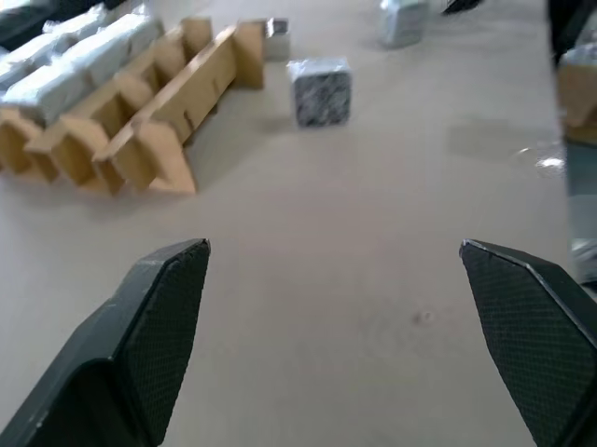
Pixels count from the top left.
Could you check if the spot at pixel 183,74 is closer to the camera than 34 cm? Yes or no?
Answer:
Yes.
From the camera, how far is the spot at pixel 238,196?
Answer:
Roughly 21.0 cm.
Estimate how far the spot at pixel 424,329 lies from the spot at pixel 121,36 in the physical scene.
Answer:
Roughly 27.4 cm.
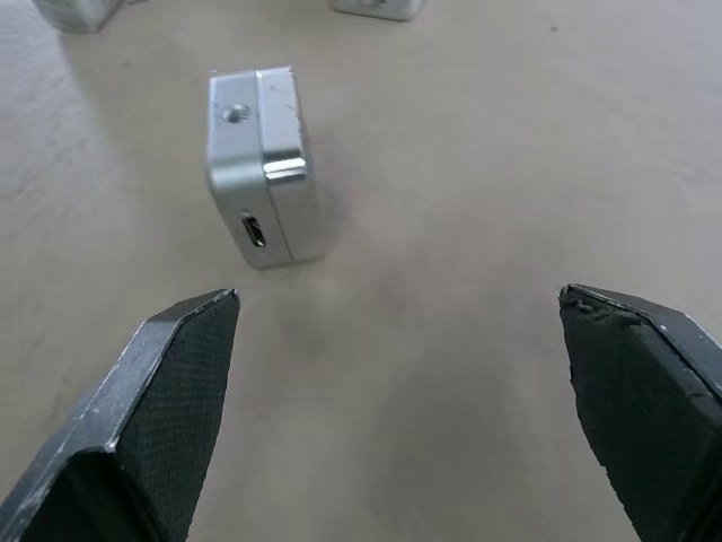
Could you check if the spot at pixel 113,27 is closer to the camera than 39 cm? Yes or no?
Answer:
Yes.
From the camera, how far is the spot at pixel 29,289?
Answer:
Roughly 13.7 cm.
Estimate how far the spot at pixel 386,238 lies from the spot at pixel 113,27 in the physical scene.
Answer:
Roughly 18.7 cm.
